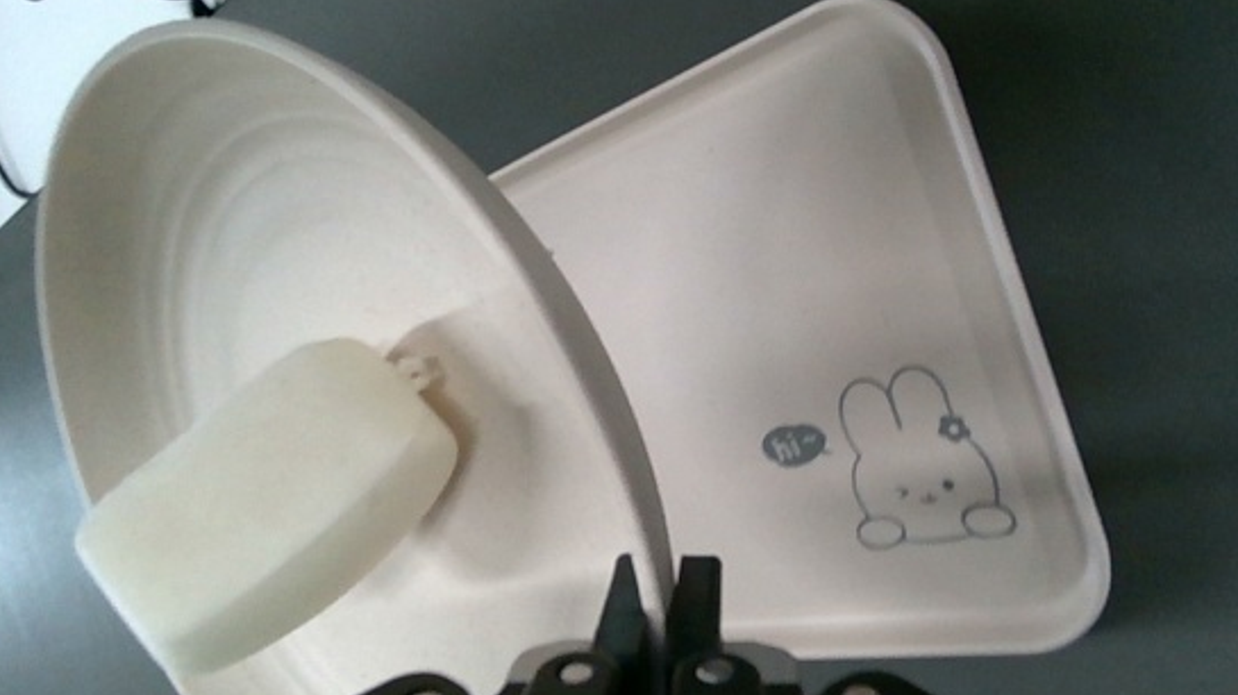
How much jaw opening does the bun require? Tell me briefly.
Around 0.050 meters, I'd say.

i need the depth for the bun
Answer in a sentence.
I'd say 0.181 meters.

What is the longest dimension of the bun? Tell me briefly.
Probably 0.075 meters.

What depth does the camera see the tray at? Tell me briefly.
Approximately 0.319 meters.

